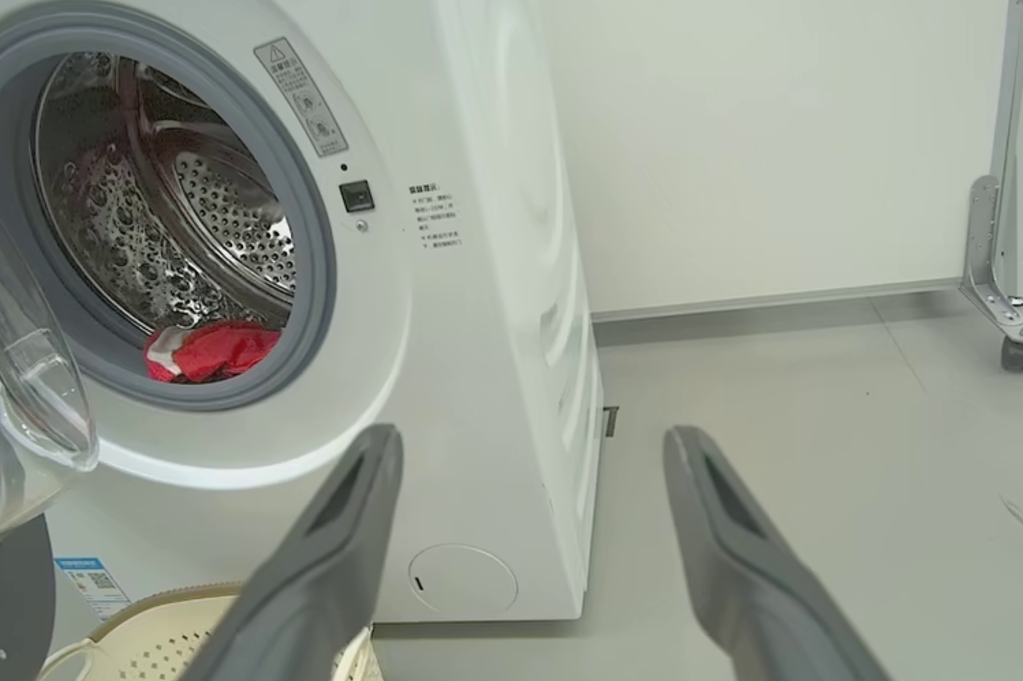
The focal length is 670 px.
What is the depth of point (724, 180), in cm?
94.7
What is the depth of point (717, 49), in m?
0.853
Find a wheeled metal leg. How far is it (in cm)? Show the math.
Location: (1019, 352)
Edges: (969, 202), (1020, 371)
Size in pixels = sqrt((1020 - 969)^2 + (371 - 202)^2) = 177 px
Real size: about 24.1 cm
Depth = focal length * real size / size in pixels = 670 * 24.1 / 177 = 91.2 cm
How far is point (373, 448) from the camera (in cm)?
9.2
